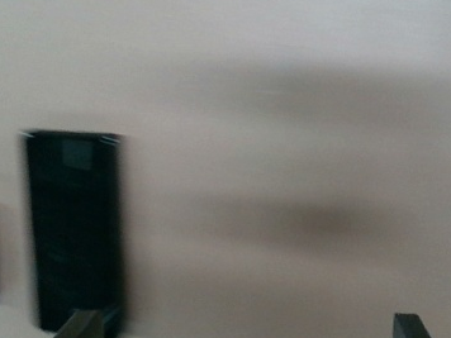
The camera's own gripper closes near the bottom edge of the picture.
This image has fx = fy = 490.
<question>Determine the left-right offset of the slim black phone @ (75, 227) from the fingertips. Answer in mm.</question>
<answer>left 138 mm</answer>
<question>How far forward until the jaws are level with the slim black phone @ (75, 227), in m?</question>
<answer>0.187 m</answer>
